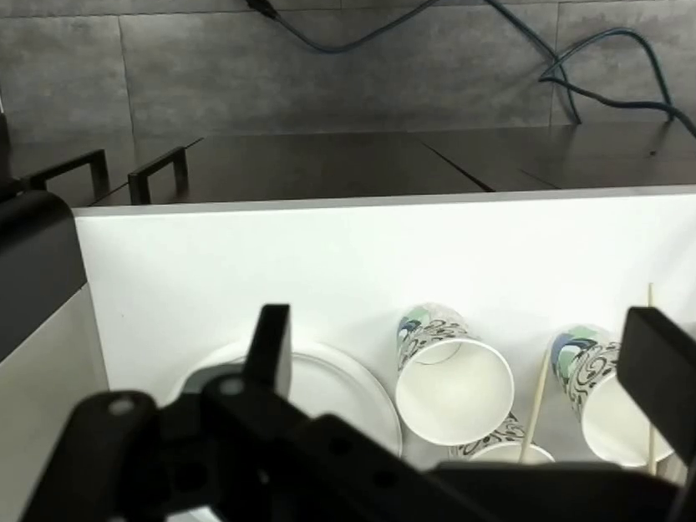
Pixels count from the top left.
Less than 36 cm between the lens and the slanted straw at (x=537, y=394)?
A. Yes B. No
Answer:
B.
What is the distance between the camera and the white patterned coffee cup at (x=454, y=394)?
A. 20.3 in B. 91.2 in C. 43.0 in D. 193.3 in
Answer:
A.
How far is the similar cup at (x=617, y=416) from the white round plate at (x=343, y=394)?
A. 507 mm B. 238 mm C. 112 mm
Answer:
B.
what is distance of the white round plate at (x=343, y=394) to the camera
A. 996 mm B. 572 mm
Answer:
B.
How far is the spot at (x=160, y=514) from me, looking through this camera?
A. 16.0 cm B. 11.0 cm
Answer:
B.
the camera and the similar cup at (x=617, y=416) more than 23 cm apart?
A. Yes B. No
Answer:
A.
